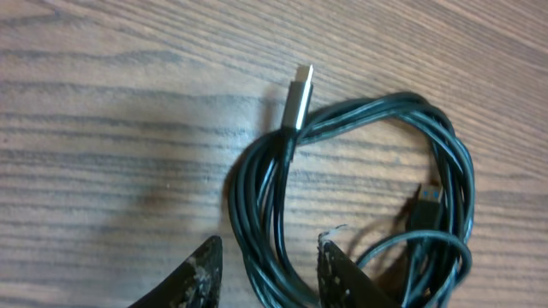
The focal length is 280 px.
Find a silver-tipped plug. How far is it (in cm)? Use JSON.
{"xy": [300, 93], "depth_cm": 12.3}
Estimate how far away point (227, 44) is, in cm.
14.6
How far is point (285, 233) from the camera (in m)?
0.151
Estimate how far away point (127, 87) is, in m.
0.132
